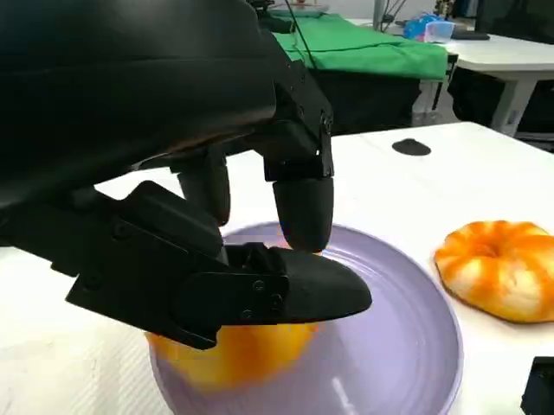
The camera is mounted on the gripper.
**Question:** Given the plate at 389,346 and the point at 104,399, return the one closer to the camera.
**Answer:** Of the plate at 389,346 and the point at 104,399, nearest the camera position is the point at 104,399.

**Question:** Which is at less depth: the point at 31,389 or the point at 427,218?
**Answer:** When the point at 31,389 and the point at 427,218 are compared by distance to the camera, the closer is the point at 31,389.

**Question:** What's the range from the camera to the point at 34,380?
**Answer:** As far as I can tell, the point at 34,380 is 21.0 cm from the camera.

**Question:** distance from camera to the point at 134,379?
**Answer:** The camera's distance to the point at 134,379 comes out to 21.4 cm.

